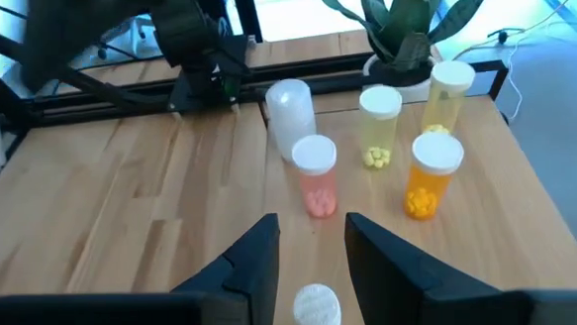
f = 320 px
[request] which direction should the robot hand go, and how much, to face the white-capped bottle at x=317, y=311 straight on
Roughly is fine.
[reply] Right by 2 mm, down by 42 mm
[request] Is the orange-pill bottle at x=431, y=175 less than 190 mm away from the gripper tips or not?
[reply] Yes
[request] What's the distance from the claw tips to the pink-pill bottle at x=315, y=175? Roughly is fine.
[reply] 80 mm
